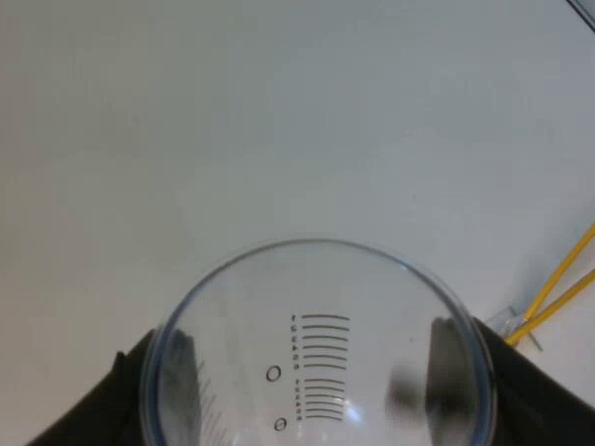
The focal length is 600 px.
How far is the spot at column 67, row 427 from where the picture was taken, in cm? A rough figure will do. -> 8 centimetres.
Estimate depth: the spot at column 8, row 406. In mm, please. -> 851 millimetres.
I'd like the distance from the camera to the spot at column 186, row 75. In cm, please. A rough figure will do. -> 87 centimetres.
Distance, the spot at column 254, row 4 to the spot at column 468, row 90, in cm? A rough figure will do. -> 34 centimetres.
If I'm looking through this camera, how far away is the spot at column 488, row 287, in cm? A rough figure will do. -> 88 centimetres.
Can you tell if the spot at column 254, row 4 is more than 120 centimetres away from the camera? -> No.
